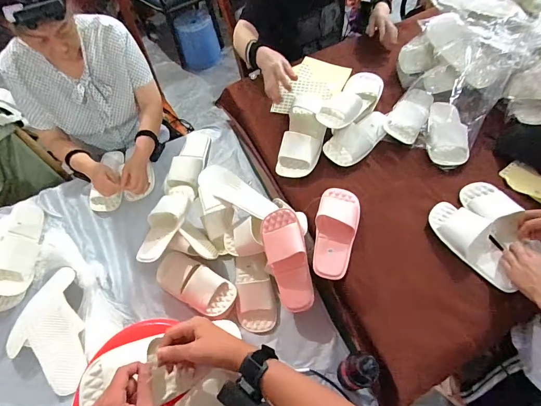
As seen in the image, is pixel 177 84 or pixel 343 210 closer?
pixel 343 210

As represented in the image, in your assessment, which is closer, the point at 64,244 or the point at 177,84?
the point at 64,244

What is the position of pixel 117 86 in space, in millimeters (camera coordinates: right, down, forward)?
(-484, -369, 1067)

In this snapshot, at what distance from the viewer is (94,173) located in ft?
3.314

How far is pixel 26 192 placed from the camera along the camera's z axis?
4.416ft

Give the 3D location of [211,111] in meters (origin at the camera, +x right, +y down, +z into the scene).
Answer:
(-0.379, -0.587, 2.164)

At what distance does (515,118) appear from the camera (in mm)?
927

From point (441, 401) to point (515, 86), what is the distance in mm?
1110

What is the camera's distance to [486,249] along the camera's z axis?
0.761 meters

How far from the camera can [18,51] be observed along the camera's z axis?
0.945m

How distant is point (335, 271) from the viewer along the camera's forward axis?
773 mm

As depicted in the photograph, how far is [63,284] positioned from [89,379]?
15.52 inches

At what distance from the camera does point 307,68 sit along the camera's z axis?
3.678 feet

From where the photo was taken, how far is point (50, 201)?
1.056m

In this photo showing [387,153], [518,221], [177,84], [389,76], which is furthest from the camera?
[177,84]

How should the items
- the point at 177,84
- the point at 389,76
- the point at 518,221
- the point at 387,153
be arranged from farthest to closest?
the point at 177,84 > the point at 389,76 > the point at 387,153 > the point at 518,221

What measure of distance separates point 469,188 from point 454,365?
0.412 meters

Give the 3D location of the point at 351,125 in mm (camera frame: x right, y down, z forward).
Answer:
(221, -211, 913)

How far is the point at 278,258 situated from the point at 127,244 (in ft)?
1.521

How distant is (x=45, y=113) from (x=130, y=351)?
0.892 meters

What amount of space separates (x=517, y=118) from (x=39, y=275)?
1385 mm

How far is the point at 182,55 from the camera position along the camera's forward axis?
227.2 cm

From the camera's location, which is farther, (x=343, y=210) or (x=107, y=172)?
(x=107, y=172)
